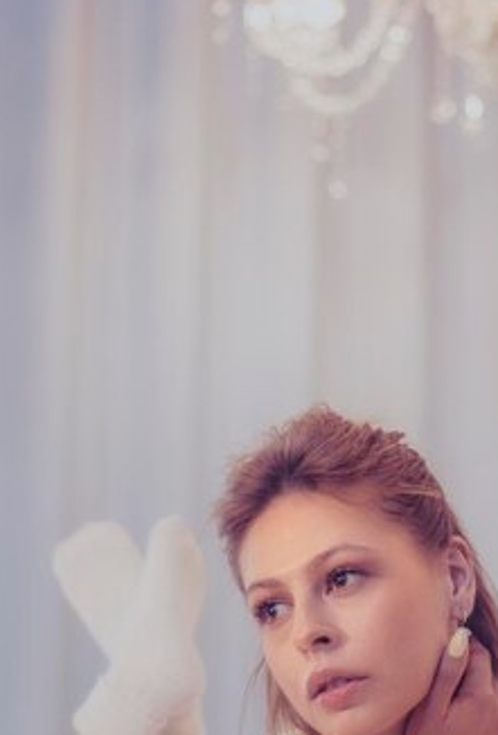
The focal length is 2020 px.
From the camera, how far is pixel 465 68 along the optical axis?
3.72m

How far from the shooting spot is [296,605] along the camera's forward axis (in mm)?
1599

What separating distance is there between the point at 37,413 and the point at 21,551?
25cm

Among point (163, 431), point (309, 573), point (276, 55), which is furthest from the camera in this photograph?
point (163, 431)

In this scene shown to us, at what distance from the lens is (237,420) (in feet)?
12.0

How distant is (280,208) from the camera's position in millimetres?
3674

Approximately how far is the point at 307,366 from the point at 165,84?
578 millimetres

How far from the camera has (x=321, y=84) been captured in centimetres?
372

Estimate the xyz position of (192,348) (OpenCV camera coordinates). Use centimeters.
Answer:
(-10, -3, 366)

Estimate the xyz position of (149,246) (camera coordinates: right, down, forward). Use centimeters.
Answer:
(-18, -22, 367)

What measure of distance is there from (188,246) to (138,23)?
43cm

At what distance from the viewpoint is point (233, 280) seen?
3.69 meters

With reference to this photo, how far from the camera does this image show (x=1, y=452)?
11.9 ft

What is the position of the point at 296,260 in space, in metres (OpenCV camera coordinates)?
(0.09, -0.19, 3.66)

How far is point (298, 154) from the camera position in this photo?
369cm

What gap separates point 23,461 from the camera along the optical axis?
361cm

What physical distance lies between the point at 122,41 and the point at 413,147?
568 millimetres

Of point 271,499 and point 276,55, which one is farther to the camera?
point 276,55

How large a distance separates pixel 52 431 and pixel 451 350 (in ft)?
2.43

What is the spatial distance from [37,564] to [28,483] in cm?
15

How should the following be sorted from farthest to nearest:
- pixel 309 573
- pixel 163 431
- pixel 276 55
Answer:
pixel 163 431
pixel 276 55
pixel 309 573

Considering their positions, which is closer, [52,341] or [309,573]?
[309,573]

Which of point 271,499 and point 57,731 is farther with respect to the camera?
point 57,731
